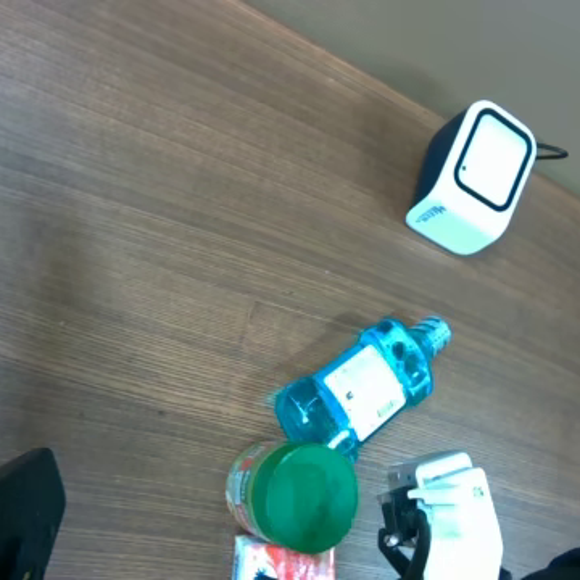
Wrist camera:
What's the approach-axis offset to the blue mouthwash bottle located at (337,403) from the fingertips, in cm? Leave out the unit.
25.4
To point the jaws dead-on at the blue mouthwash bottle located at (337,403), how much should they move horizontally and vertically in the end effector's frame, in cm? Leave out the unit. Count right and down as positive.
[0.8, 18.4]
